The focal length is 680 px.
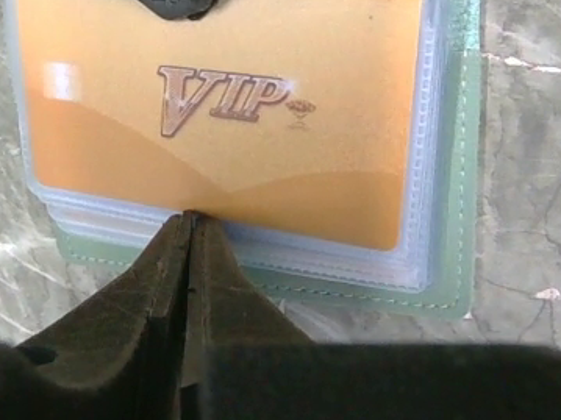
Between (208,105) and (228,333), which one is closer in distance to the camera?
(228,333)

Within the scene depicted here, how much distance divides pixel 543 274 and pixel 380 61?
2.19 inches

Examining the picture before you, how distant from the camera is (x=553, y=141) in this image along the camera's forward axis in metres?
0.13

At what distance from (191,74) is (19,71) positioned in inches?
1.65

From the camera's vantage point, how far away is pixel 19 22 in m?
0.14

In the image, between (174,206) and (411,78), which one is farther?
(174,206)

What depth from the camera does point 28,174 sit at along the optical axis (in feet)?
0.53

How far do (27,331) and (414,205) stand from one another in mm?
130

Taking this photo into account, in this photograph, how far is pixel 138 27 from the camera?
0.430 ft

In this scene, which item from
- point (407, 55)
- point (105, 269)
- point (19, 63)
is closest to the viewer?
point (407, 55)

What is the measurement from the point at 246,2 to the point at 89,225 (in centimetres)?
7.1

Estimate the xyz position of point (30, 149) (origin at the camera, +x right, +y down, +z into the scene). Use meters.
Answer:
(-0.059, -0.014, 0.156)

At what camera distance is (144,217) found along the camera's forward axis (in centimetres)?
15.5

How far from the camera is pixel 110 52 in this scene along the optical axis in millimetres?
135

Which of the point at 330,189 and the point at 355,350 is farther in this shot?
the point at 330,189

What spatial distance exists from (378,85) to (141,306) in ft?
0.21

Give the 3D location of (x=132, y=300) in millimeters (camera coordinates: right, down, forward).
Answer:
(-21, 12, 94)

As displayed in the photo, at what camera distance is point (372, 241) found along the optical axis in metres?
0.14

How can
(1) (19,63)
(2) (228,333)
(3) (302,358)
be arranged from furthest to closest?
(1) (19,63) → (2) (228,333) → (3) (302,358)

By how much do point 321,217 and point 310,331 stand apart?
0.04m

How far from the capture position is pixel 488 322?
152mm

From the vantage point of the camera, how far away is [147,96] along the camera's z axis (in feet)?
0.45

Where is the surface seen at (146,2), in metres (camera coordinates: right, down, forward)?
(-0.025, -0.039, 0.122)
